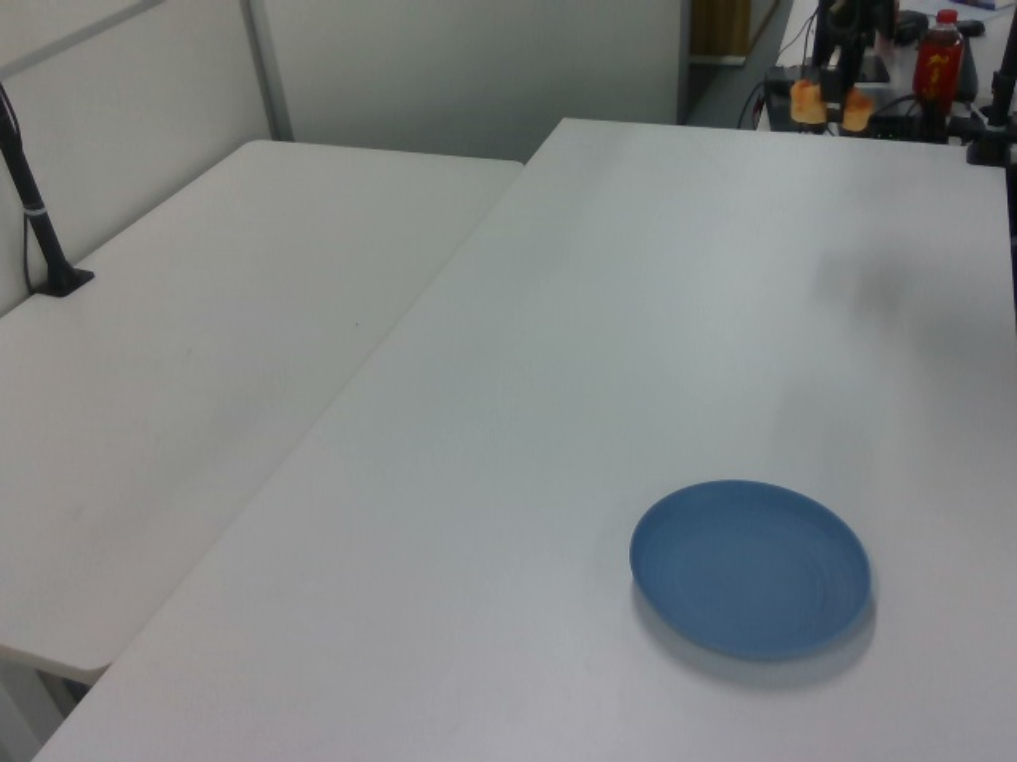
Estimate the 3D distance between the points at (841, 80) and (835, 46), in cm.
4.1
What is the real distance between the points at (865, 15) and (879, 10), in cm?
2.6
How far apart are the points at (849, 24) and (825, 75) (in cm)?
6.3
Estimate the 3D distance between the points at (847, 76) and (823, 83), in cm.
3.8
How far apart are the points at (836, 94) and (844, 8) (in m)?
0.107
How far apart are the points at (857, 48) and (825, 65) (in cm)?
5.0
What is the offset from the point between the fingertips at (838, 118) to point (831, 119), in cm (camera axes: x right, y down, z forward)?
-1.3, 0.6, -1.3
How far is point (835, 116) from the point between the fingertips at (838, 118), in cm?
2.2
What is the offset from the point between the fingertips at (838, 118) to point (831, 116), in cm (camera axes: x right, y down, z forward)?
-1.4, 0.3, -1.8
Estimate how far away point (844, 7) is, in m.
1.162
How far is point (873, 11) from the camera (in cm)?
116.6
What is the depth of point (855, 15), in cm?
116.4
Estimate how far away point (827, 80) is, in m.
1.206
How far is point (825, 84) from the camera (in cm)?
121.6
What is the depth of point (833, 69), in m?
1.187
